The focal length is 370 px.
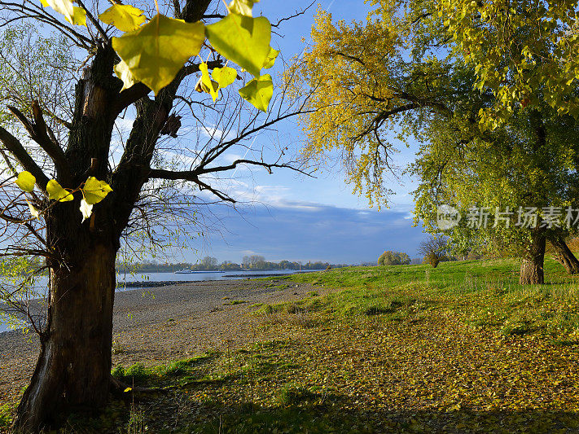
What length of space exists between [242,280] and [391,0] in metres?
39.0

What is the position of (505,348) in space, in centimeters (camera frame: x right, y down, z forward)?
(378, 231, 651)

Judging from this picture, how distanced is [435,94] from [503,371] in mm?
7870

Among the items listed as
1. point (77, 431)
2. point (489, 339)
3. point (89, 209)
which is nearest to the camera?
point (89, 209)

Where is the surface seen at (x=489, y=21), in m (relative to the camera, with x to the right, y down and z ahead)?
(2.44, -2.39, 4.55)

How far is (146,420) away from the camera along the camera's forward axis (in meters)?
4.11

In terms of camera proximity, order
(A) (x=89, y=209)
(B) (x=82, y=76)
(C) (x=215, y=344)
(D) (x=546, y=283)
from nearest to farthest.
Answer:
(A) (x=89, y=209)
(B) (x=82, y=76)
(C) (x=215, y=344)
(D) (x=546, y=283)

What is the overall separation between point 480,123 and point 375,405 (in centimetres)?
371

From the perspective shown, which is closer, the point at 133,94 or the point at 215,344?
the point at 133,94

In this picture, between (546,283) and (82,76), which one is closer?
(82,76)

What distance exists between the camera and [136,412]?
4.24 metres

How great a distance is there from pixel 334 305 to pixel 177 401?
778cm

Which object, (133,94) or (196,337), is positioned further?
(196,337)

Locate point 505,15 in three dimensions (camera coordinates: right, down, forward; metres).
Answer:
(2.69, -2.50, 4.63)

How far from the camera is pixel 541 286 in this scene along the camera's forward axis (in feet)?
32.3

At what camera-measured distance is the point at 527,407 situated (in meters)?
4.32

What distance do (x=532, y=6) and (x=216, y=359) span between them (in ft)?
24.1

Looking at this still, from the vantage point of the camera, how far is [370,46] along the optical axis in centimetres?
1005

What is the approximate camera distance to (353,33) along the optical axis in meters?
10.1

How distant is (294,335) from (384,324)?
2.21 metres

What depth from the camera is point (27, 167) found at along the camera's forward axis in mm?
3428

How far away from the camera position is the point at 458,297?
10426mm

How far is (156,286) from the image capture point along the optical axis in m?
42.7
